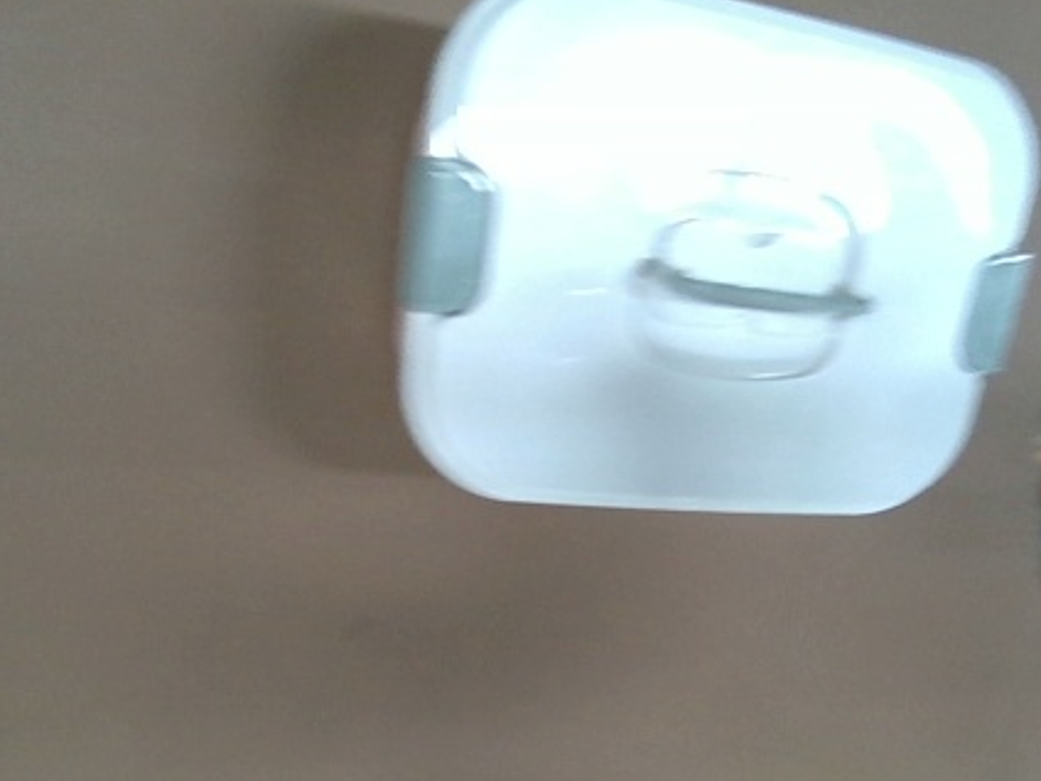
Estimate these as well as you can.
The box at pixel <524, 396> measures 24 centimeters across.
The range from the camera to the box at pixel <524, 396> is 45 centimeters.
